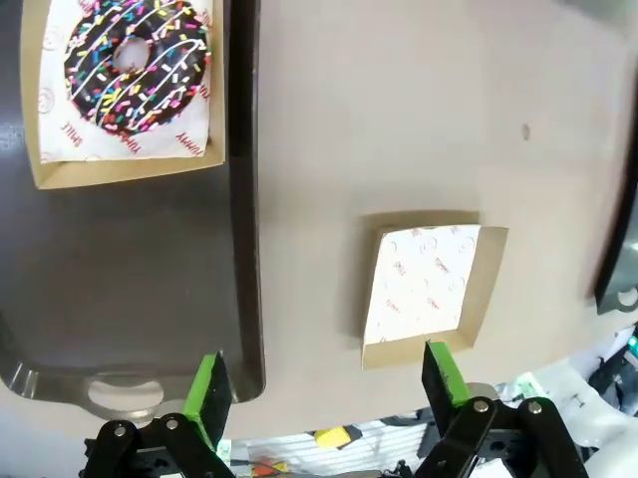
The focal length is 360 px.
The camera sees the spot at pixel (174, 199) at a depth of 0.25 m.
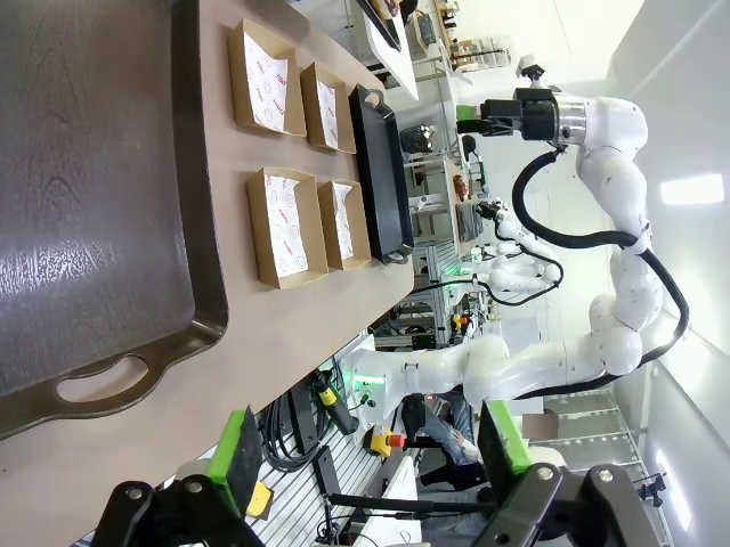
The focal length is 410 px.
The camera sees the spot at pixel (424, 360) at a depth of 1.03 m.
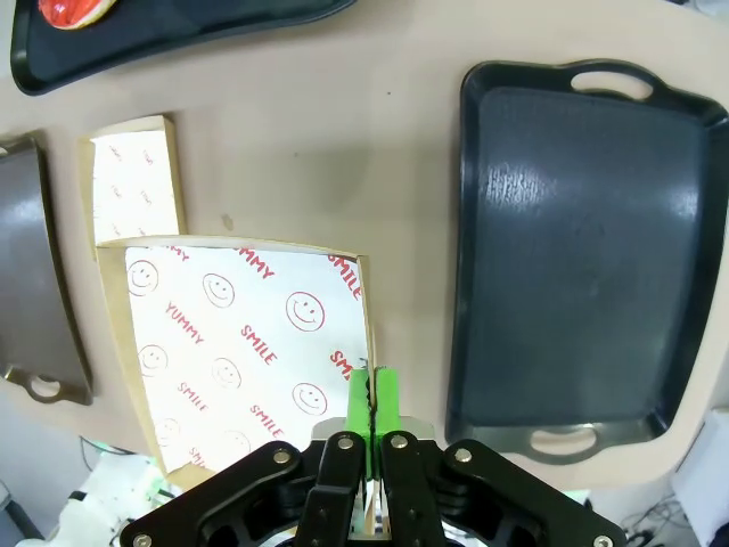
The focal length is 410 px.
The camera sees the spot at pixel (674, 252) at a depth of 0.34 m.
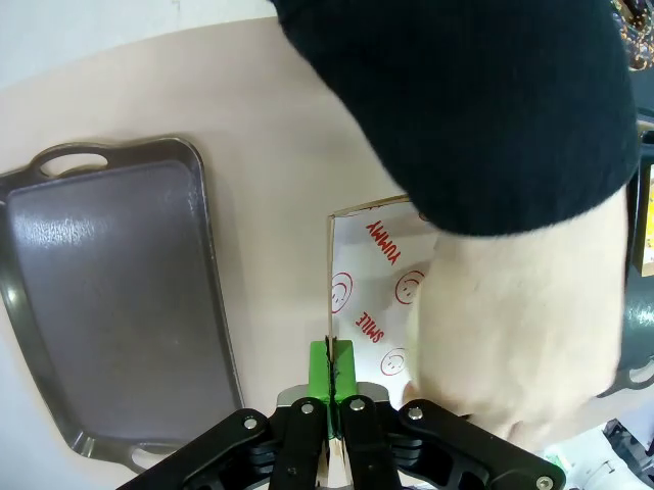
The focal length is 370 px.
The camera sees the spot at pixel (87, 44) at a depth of 0.27 m.
